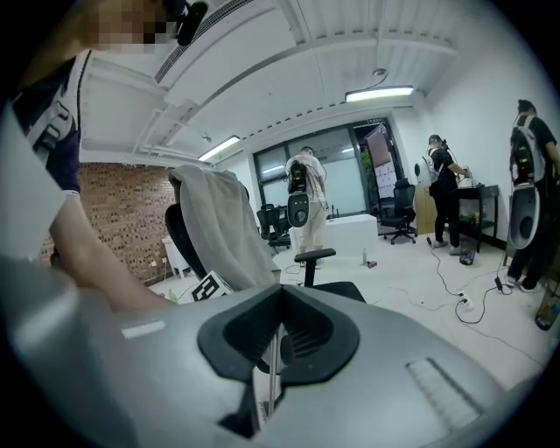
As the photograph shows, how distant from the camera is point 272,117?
92.12 inches

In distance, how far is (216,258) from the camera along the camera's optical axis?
0.860 feet

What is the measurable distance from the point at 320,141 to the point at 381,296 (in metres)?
3.096

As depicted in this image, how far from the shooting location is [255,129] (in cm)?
265.3

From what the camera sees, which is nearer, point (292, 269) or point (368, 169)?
point (292, 269)

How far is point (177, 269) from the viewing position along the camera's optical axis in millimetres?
2417

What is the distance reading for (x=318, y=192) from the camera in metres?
1.637

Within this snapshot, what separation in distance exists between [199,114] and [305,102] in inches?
73.66

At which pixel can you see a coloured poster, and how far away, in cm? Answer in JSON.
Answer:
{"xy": [382, 163], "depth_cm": 260.9}

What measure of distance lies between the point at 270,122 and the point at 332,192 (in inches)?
81.45

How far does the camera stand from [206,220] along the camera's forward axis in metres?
0.276

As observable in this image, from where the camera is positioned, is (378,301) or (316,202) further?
(316,202)

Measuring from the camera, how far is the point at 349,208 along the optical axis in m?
2.723

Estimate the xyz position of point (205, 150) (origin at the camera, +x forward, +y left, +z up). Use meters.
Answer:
(2.892, 2.044, 1.824)

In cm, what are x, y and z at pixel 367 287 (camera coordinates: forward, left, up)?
(113.8, -84.8, -67.1)

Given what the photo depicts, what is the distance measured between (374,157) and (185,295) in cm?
483.5

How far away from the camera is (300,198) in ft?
5.205

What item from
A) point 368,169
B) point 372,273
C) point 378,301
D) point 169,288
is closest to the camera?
point 378,301
